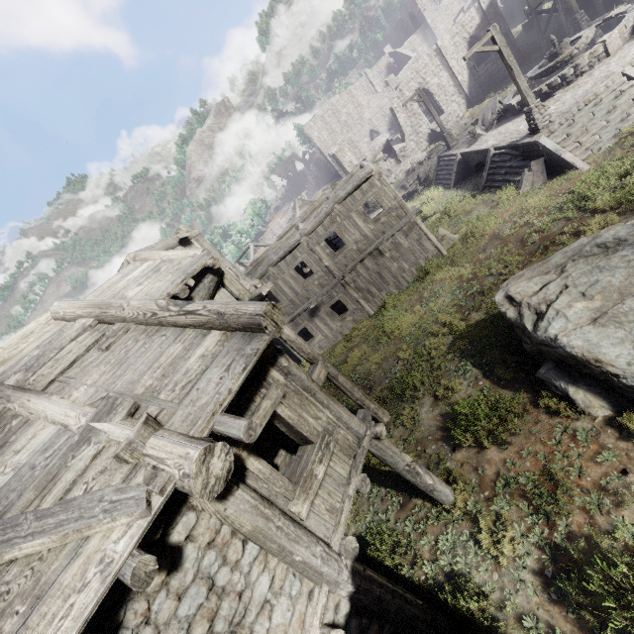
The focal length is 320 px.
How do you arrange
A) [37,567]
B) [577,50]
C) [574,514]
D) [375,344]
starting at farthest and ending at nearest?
[577,50]
[375,344]
[574,514]
[37,567]

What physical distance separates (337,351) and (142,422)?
1291 cm

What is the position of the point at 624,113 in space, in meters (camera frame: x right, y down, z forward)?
(12.20, -8.08, 12.58)

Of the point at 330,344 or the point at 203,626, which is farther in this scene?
the point at 330,344

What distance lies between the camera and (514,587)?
5434mm

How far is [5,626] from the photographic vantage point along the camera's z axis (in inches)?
105

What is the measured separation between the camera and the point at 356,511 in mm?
8766

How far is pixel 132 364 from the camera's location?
513cm

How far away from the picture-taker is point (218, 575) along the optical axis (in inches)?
146

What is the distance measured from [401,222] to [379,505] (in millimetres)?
11747

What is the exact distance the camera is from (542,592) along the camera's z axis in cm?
516

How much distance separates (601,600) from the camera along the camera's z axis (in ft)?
14.4

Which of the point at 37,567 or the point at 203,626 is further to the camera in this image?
the point at 203,626

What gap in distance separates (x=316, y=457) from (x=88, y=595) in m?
3.14

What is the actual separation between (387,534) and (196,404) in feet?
21.1

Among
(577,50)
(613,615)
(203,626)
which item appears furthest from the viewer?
(577,50)

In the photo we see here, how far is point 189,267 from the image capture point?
750cm

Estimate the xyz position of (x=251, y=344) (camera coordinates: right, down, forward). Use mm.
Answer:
(-952, 394, 4582)

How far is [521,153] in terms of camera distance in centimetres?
1529

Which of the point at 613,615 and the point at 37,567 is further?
the point at 613,615

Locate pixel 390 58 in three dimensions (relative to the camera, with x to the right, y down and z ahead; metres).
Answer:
(13.31, -46.55, 57.19)

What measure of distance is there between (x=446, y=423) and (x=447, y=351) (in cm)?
312

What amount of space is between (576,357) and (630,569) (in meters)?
3.35
